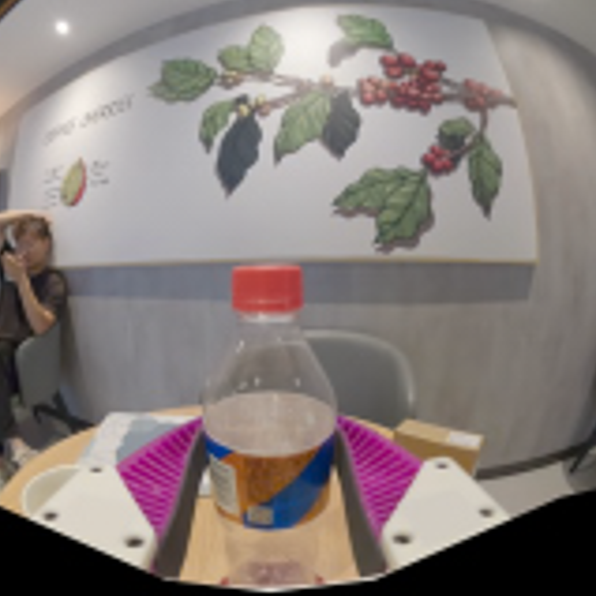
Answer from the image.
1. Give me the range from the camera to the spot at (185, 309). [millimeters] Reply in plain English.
The estimated depth of the spot at (185, 309) from the camera is 1392 mm.
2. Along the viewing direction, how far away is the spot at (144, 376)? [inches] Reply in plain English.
Seen from the camera, the spot at (144, 376) lies at a depth of 58.3 in.
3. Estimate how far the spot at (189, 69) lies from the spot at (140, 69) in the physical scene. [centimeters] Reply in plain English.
The straight-line distance between the spot at (140, 69) and the spot at (189, 69) is 33.7 cm.
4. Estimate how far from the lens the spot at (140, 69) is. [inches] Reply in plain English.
Looking through the camera, the spot at (140, 69) is about 49.1 in away.
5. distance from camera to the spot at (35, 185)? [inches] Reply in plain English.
Along the camera's viewing axis, the spot at (35, 185) is 59.0 in out.
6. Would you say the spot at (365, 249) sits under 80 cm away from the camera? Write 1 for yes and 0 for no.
0
